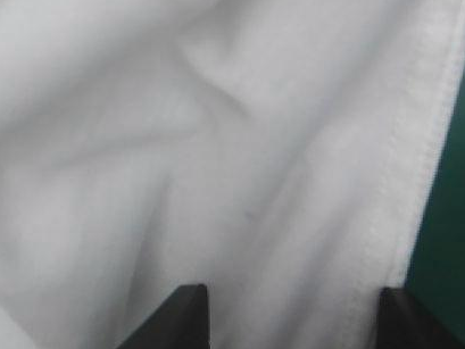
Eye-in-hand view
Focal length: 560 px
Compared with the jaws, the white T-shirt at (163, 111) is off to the left.
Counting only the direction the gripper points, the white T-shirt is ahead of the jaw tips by 1.8 cm.
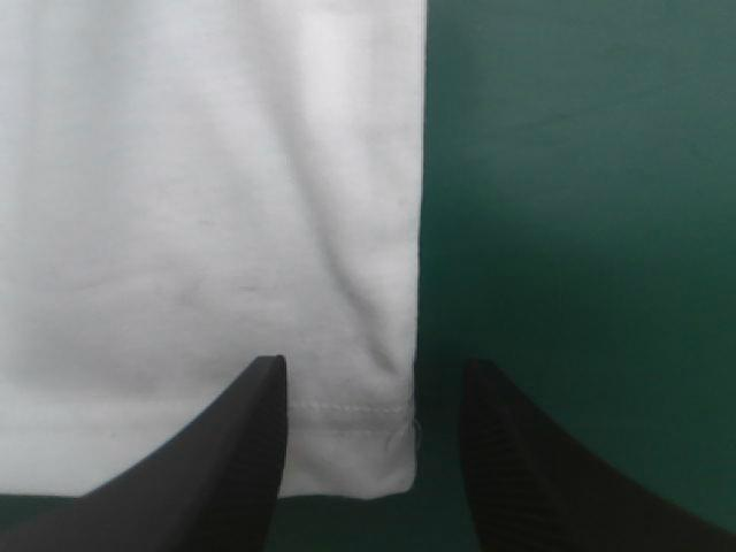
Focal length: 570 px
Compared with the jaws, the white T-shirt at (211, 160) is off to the left.
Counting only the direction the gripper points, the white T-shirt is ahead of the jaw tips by 1.5 cm.
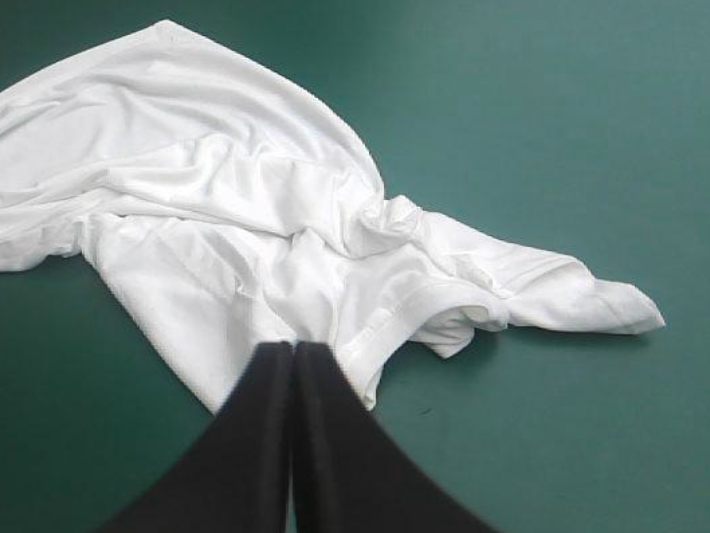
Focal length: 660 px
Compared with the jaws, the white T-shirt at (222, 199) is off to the left.
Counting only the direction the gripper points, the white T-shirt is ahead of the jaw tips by 39.6 cm.
